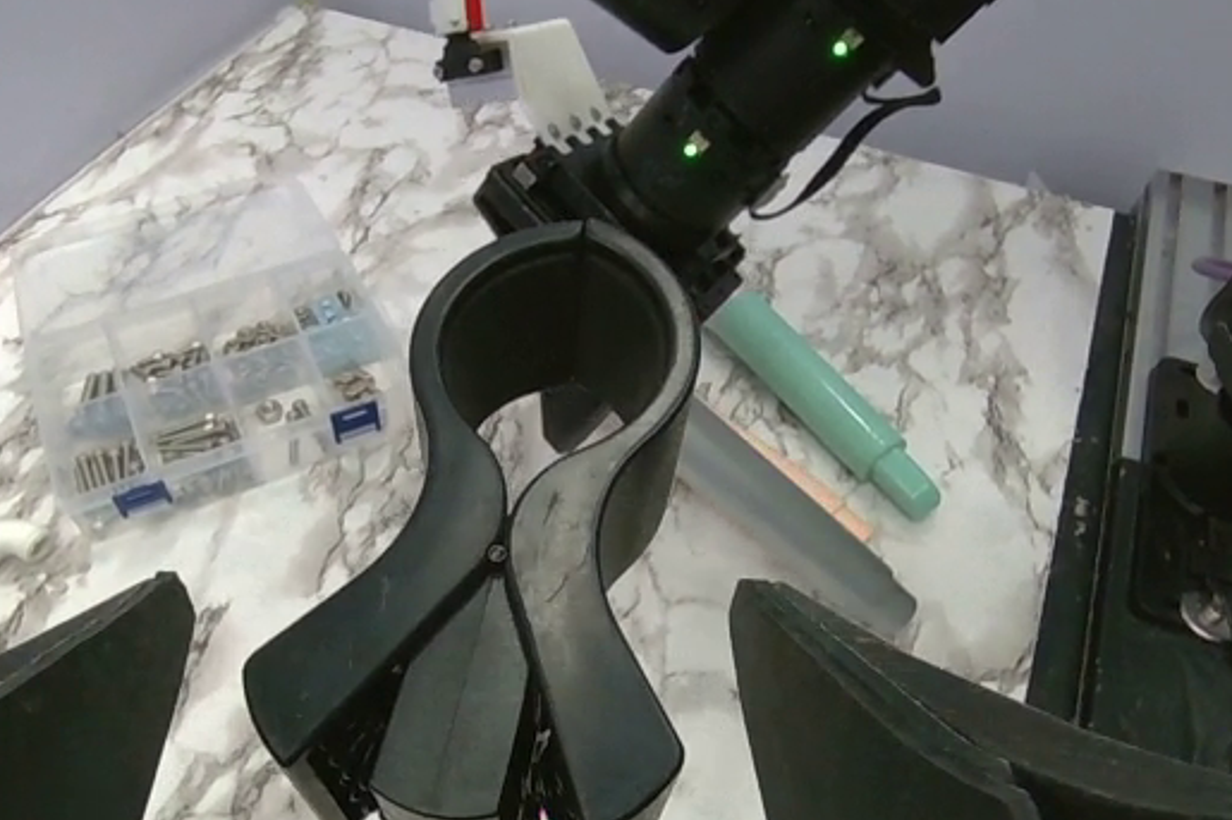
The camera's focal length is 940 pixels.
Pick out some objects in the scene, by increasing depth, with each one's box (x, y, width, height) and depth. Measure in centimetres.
- gray plastic tube: [677, 402, 239, 234]; 46.3 cm
- green marker: [706, 289, 234, 232]; 51.2 cm
- clear plastic organizer box: [17, 184, 392, 347]; 58.2 cm

